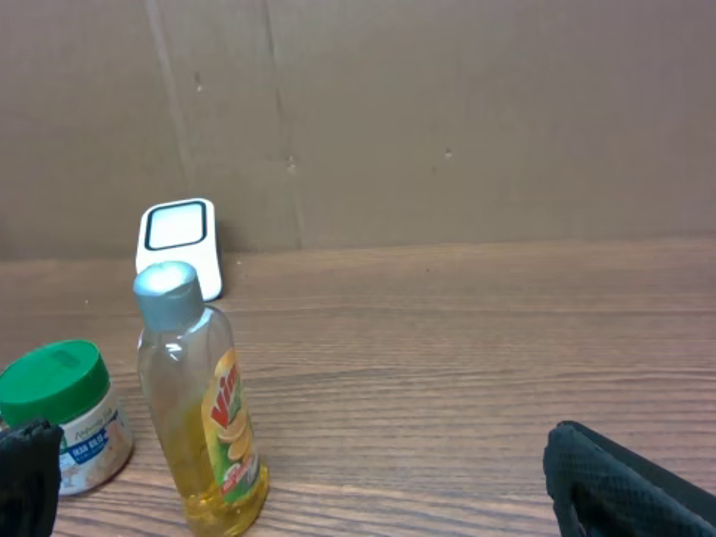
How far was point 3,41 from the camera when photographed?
0.582 metres

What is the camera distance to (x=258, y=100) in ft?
1.895

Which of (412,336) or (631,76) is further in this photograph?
(631,76)

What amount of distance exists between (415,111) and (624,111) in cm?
22.0

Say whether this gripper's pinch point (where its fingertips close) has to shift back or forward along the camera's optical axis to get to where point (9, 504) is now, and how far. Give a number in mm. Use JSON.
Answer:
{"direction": "back", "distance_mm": 19}

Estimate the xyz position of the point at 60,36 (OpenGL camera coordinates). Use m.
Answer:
(-0.374, 0.292, -0.570)

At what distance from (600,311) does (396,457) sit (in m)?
0.257

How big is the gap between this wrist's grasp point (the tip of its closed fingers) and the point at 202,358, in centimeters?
15.7

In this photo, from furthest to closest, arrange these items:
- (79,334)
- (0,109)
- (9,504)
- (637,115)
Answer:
(0,109) → (637,115) → (79,334) → (9,504)

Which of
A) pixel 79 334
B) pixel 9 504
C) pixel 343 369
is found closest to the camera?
pixel 9 504

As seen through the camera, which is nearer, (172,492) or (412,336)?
(172,492)

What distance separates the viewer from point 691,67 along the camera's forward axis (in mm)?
515

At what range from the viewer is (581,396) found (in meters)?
0.366

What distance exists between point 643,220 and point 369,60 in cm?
36.7

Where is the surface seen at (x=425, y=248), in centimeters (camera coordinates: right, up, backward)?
(8.4, 2.6, -62.3)

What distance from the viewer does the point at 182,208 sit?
0.578 metres

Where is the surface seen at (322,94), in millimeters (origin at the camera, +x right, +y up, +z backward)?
(-42, 205, -567)

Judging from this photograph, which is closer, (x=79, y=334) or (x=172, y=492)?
(x=172, y=492)

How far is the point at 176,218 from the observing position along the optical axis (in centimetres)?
56.4

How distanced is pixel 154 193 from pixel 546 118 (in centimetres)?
50.4

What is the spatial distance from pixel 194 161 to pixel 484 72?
1.213ft

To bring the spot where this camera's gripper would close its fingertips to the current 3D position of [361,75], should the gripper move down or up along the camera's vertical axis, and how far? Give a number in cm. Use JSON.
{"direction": "up", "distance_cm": 25.5}

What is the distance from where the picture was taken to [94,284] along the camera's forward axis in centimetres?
61.0

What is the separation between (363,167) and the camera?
60.0cm

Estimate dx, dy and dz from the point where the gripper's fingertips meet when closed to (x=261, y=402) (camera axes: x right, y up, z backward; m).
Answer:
(-0.069, -0.072, -0.288)

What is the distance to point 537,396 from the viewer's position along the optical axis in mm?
368

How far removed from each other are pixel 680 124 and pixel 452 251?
0.270 metres
